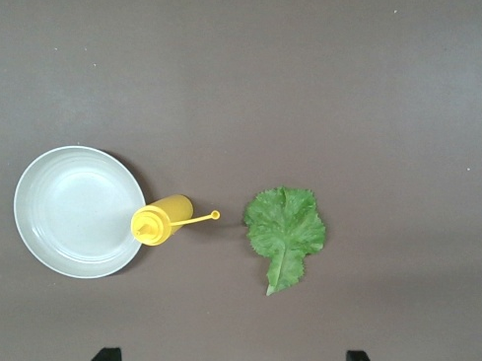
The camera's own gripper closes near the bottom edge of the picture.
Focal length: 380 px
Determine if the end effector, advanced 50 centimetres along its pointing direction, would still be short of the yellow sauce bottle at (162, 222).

no

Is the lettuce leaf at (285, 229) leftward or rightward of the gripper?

right

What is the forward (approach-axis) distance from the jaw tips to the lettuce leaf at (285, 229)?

about 40.9 centimetres

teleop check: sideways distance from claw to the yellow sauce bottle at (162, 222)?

10.0 centimetres to the left

